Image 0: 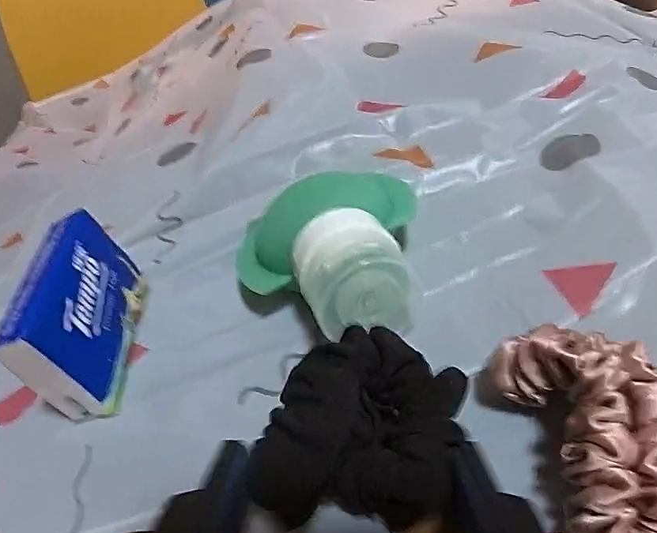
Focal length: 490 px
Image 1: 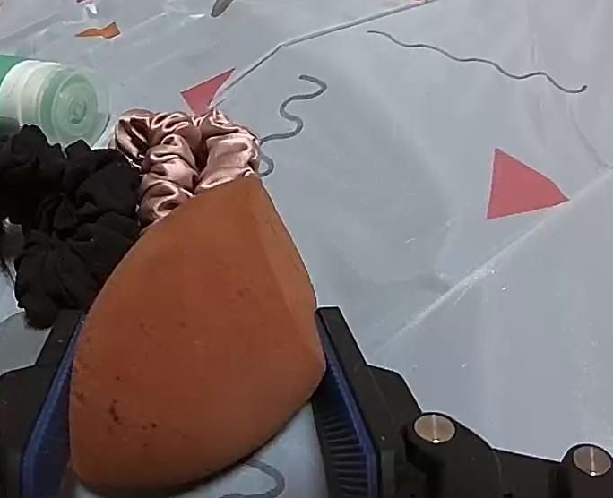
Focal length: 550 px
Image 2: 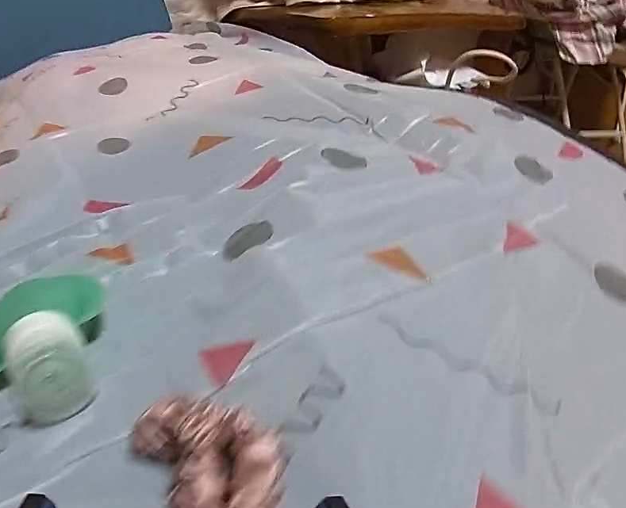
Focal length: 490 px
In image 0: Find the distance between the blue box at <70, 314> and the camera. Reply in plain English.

Close to 6.4 inches.

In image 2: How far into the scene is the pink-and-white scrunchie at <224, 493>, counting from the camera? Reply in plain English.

I'd estimate 5.3 inches.

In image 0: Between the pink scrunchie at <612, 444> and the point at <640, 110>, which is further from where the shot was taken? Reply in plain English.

Probably the point at <640, 110>.

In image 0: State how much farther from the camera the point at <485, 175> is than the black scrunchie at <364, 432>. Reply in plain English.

The point at <485, 175> is farther by 4.1 inches.

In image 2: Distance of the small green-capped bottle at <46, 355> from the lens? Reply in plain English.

Close to 6.8 inches.

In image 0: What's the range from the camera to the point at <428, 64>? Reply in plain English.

Around 12.1 inches.

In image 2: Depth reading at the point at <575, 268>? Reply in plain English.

Close to 10.0 inches.

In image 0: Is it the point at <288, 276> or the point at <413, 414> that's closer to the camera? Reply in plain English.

Going with the point at <413, 414>.

